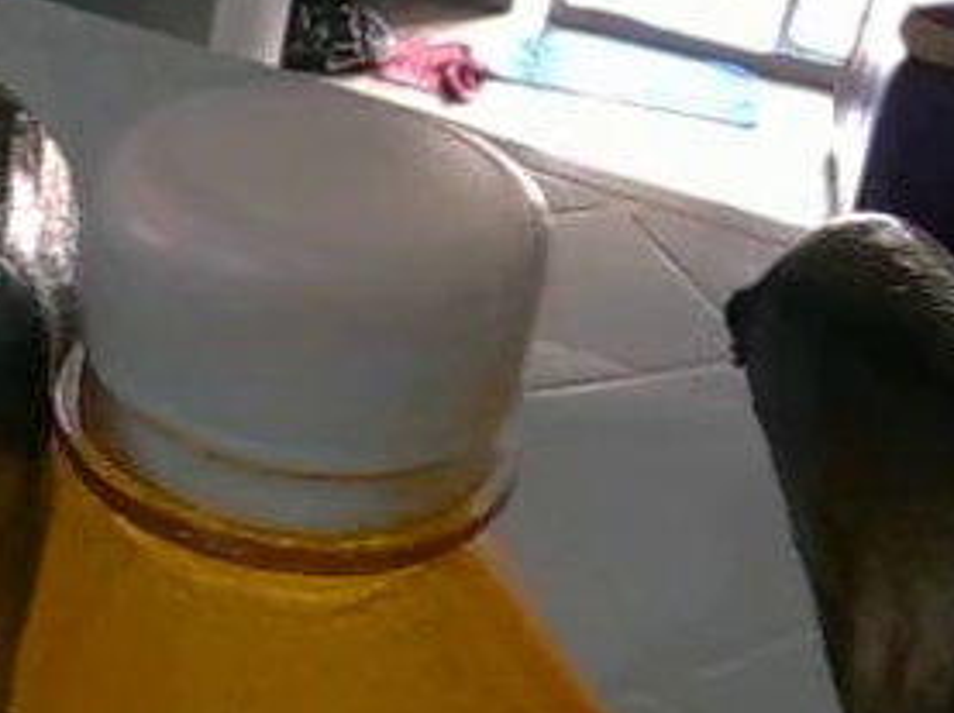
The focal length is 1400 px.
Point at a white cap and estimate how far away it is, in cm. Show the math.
Position in the image: (315, 263)
Edges: (82, 264), (525, 353)
Size in pixels = sqrt((525 - 82)^2 + (353 - 264)^2) = 452 px
Physical size: about 2.6 cm
Depth = focal length * physical size / size in pixels = 1400 * 2.6 / 452 = 8.1 cm
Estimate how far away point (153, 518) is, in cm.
8.0
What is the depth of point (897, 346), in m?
0.082
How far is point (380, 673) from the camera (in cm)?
8.6
